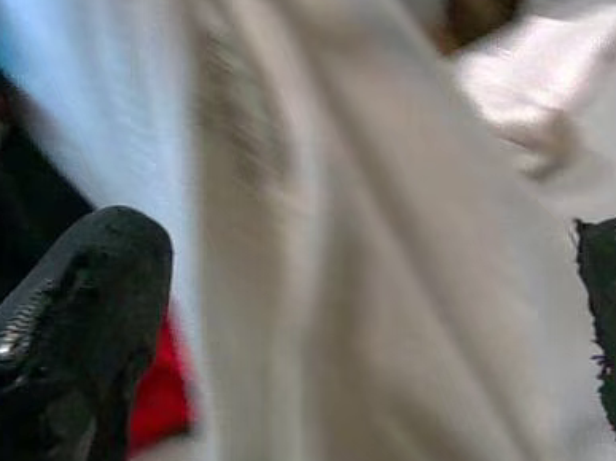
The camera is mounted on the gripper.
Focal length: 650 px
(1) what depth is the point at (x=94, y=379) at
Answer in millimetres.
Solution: 72 millimetres
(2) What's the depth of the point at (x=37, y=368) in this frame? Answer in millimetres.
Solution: 66 millimetres
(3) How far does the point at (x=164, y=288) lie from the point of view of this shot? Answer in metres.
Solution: 0.096 metres
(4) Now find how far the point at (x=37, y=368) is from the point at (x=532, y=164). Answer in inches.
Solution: 17.3 inches
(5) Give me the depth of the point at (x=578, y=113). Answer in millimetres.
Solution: 490 millimetres
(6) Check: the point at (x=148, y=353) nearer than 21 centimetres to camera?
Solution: Yes
